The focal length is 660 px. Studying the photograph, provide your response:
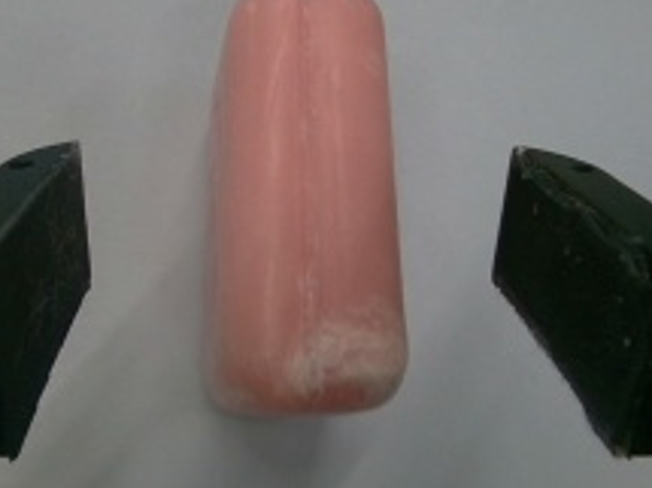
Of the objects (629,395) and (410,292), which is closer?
(629,395)

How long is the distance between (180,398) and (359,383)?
5.8 centimetres

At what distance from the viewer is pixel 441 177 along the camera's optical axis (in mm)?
174

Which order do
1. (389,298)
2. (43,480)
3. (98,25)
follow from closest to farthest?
(389,298) → (43,480) → (98,25)

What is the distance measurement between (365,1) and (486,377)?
0.303ft

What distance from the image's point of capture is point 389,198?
11.1 centimetres

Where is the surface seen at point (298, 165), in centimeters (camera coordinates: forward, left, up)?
(10.7, 0.5, 1.3)

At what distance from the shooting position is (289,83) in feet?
0.364

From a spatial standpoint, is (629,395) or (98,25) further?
(98,25)

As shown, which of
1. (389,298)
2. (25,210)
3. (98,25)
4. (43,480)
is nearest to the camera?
(25,210)

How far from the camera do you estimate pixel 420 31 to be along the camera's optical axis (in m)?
0.184

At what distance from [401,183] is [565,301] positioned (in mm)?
80

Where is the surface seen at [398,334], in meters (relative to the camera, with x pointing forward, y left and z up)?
(0.105, -0.011, -0.014)

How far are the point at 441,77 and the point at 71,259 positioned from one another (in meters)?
0.119

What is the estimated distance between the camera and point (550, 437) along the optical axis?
0.534ft

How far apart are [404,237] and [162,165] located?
0.205ft

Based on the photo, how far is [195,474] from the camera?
0.464ft

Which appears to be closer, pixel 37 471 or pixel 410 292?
pixel 37 471

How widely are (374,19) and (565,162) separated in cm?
4.2

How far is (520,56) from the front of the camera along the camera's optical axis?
189 mm

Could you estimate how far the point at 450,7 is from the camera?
0.618 ft

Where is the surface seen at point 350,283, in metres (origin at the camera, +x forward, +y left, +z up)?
(0.103, -0.003, -0.006)

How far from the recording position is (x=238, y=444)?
5.72 inches
